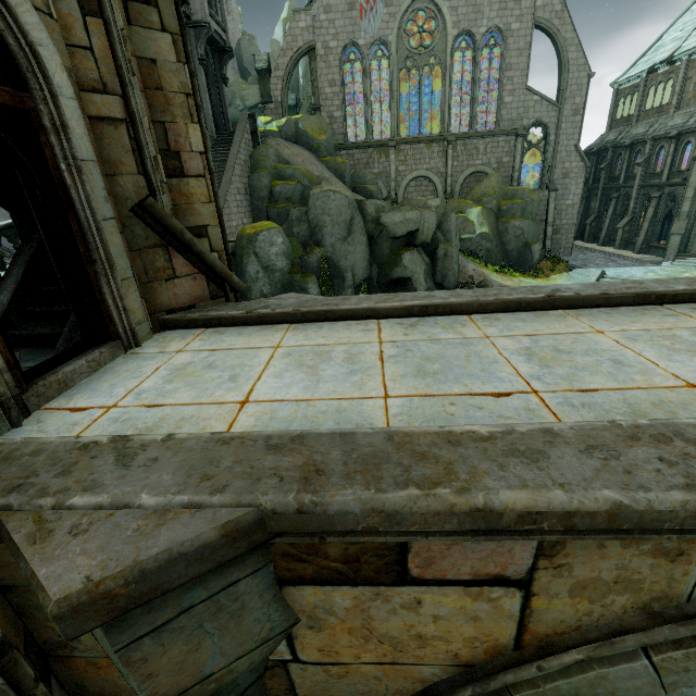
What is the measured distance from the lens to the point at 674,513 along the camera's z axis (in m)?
1.68

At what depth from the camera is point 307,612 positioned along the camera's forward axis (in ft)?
7.75

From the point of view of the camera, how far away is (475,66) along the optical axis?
2769cm

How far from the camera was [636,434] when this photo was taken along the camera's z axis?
211 centimetres

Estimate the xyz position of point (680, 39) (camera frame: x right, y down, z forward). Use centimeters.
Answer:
(2707, -2512, 2836)

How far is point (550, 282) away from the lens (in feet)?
88.7

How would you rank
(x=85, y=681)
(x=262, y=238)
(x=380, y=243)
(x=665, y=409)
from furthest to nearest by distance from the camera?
(x=380, y=243) → (x=262, y=238) → (x=85, y=681) → (x=665, y=409)

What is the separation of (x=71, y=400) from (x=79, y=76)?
3.71 m

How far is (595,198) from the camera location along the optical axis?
3619cm

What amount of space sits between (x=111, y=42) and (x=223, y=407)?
4.53 meters

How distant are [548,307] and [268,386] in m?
3.96

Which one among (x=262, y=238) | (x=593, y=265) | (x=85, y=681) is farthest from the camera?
(x=593, y=265)

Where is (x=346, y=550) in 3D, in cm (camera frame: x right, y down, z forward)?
(-1, 122, 210)

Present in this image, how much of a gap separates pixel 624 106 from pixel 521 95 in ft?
45.2

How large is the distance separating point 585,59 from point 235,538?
39501mm

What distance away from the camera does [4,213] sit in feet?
71.1

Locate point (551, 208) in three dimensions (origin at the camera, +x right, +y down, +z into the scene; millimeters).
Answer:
(17926, -12285, 30594)

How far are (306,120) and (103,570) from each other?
32.0m

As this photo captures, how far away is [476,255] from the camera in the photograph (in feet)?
92.4

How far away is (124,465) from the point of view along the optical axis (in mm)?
2172

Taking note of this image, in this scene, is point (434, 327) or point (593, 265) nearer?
point (434, 327)

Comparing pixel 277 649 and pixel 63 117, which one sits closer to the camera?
pixel 277 649

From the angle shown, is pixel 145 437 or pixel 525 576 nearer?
pixel 525 576
